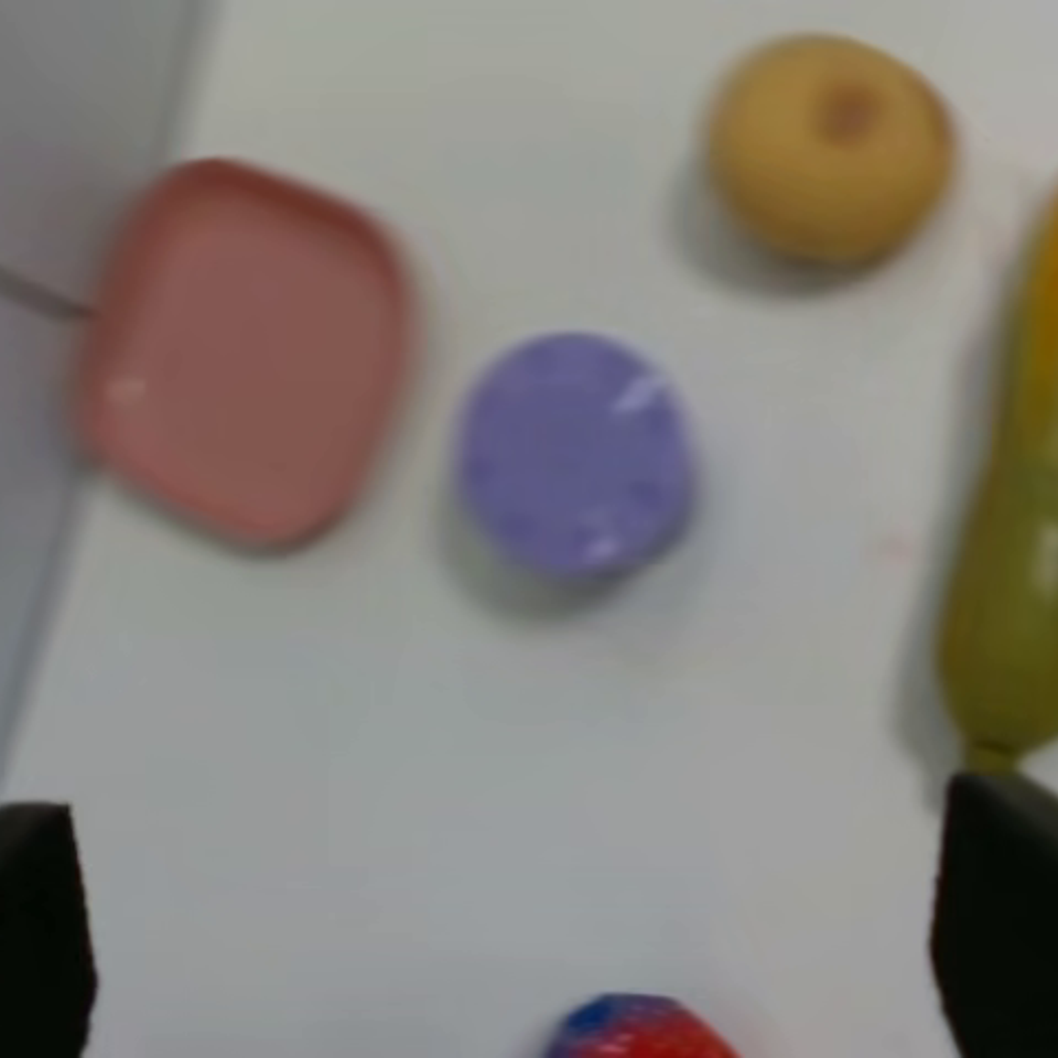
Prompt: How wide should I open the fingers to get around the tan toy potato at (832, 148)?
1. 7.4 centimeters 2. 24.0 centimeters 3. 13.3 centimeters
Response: 1

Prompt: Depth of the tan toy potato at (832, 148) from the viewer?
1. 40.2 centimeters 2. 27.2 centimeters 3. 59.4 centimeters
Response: 1

